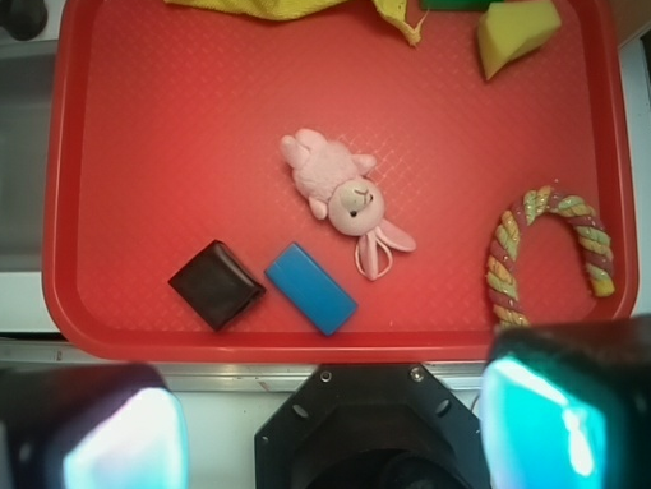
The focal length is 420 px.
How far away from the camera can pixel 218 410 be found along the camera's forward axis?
0.29 metres

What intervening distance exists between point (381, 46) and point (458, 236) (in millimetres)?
151

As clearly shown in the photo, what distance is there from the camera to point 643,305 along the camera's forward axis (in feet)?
0.97

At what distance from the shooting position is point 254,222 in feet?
0.97

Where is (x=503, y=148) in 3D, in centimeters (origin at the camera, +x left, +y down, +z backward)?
(-12.9, -7.0, -30.0)

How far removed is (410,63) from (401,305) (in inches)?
6.96

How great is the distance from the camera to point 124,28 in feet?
1.01

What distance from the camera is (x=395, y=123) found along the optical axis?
30.2 cm

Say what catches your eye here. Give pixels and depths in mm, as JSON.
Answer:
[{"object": "pink bunny", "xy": [345, 199], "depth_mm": 265}]

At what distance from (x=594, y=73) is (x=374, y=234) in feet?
0.69

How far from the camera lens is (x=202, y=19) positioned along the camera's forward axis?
30.7cm

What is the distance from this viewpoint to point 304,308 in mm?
281

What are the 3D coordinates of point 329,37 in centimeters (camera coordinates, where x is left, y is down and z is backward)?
(-0.3, -15.3, -30.6)

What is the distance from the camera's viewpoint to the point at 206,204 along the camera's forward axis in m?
0.30

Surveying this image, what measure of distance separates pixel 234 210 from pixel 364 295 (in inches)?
4.29
